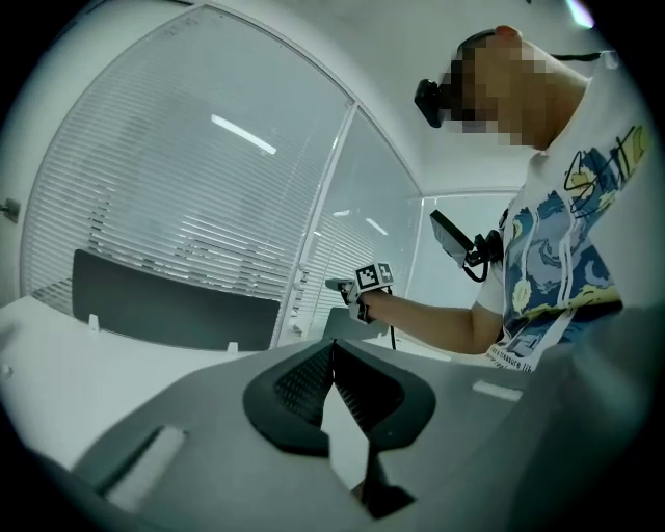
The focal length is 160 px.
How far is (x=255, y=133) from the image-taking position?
483 millimetres

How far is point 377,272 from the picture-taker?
0.349 m

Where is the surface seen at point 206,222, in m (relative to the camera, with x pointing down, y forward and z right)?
(-0.136, 0.435, -0.422)

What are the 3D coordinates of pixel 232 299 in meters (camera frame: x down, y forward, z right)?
(0.129, 0.494, -0.354)

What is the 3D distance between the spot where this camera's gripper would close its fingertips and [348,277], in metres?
0.807

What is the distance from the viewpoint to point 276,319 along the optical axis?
62.1 centimetres

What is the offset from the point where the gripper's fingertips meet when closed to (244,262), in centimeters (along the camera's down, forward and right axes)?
(-5.7, 42.8, -33.2)

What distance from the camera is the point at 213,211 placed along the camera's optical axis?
17.56 inches

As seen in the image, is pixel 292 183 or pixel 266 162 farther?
pixel 292 183

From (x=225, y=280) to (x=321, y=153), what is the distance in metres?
0.732

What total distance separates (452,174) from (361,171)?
1177 mm

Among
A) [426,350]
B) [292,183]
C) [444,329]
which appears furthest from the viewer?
[426,350]

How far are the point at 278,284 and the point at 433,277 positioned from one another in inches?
51.60

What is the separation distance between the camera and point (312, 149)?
2.188 ft

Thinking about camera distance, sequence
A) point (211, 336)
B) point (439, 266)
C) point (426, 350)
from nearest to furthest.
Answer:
point (211, 336), point (426, 350), point (439, 266)

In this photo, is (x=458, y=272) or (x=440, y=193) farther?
(x=440, y=193)

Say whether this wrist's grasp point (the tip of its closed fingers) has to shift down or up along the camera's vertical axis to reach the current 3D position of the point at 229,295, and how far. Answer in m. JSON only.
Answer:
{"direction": "down", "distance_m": 0.059}

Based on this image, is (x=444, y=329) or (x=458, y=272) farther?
(x=458, y=272)

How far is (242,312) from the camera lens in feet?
1.705

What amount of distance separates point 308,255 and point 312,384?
26.16 inches

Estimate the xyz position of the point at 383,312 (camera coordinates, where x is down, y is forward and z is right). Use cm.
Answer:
(11.9, 36.1, 12.5)

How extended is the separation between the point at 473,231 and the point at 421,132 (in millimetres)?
1428

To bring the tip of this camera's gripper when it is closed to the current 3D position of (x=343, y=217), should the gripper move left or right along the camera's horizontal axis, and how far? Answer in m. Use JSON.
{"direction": "right", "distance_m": 0.054}

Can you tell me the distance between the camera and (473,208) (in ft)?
3.605

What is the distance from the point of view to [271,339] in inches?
24.07

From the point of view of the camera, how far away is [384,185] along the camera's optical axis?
1.072 m

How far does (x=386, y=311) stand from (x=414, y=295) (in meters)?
1.218
